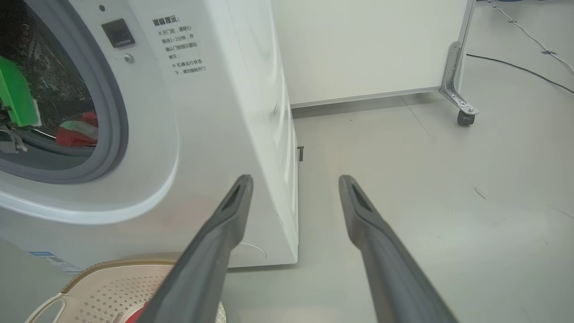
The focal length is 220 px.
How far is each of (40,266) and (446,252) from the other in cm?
104.3

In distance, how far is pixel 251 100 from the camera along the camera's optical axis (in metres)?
0.25

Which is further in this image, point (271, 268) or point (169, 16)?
point (271, 268)

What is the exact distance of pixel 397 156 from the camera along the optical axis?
677 millimetres

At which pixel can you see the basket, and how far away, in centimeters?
[112,274], 39.8 centimeters

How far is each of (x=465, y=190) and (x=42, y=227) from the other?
898 mm

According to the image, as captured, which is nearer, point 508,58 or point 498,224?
point 498,224

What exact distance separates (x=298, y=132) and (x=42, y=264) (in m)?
0.90

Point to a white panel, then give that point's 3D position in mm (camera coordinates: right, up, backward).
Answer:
(358, 44), at (231, 414, -696)

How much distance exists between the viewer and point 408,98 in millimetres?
911

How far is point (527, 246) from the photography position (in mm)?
417

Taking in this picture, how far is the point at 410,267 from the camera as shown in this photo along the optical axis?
0.218 feet

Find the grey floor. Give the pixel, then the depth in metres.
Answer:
(425, 188), 0.572 metres

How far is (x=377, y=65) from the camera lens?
0.74 meters

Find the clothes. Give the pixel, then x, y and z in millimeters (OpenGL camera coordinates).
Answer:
[78,130], at (-333, 73, -347)

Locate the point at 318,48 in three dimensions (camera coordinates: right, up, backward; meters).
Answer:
(0.103, 0.406, -0.707)

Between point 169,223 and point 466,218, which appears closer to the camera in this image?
point 169,223

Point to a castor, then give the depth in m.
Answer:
[464, 118], 0.701 m

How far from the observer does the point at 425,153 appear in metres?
0.66

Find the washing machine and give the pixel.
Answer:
[201, 112]

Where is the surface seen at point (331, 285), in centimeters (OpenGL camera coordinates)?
(9.0, -21.8, -43.5)

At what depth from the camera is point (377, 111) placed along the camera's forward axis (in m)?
0.88

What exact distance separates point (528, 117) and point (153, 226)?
1.11 metres
